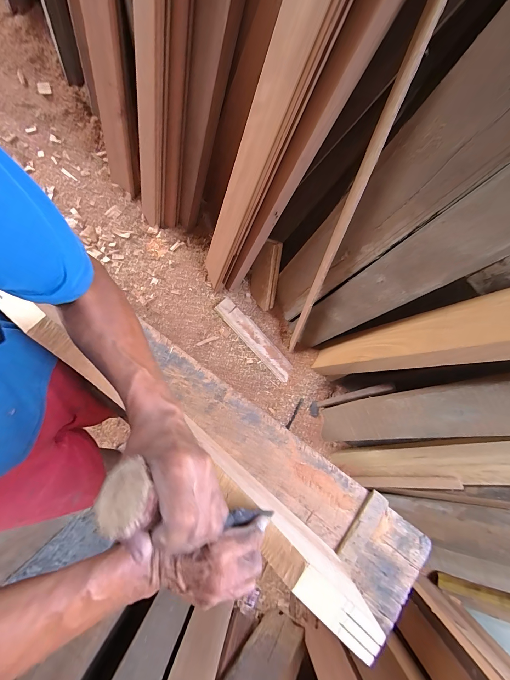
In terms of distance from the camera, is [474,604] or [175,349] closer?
[175,349]

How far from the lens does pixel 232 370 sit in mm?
928

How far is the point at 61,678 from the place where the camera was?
626mm

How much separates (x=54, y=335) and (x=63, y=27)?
872mm

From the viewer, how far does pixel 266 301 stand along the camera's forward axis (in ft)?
3.037

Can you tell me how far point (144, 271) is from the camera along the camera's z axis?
0.888 m

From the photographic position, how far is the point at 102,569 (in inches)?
10.67

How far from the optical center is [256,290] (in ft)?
3.036

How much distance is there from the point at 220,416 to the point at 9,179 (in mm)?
466

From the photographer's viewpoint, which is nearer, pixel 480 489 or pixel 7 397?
pixel 7 397

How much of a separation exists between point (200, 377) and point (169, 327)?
363 mm

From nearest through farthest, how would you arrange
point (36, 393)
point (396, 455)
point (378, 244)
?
point (36, 393), point (378, 244), point (396, 455)

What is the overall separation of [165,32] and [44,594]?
0.844m

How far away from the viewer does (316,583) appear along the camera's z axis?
34.1cm

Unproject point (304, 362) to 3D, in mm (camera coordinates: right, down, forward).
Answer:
(173, 80, 973)

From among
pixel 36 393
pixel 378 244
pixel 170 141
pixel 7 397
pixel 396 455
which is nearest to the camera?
pixel 7 397

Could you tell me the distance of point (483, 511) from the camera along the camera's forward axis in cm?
70.3

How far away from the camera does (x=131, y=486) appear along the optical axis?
0.703 ft

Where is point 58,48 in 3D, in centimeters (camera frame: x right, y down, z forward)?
(-55.6, -82.4, 78.7)

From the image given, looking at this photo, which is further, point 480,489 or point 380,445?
point 380,445

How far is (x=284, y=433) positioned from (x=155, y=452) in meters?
0.373

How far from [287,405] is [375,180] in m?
0.704

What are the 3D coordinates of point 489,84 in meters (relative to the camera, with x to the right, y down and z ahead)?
(0.297, -0.324, 0.353)
